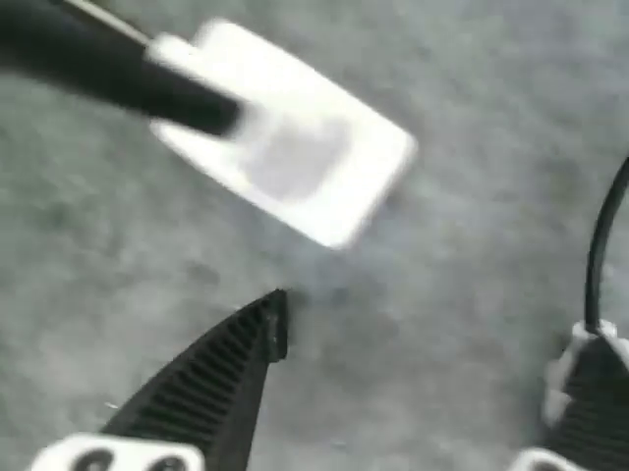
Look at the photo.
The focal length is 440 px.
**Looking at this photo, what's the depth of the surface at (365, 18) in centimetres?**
11.0 centimetres

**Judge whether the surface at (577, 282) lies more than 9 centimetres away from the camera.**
yes

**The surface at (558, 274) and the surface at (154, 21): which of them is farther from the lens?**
the surface at (558, 274)

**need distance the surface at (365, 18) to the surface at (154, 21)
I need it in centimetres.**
5.1 centimetres

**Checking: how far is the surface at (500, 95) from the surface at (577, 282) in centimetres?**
5.9 centimetres

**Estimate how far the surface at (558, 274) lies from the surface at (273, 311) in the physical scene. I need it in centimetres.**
8.4 centimetres

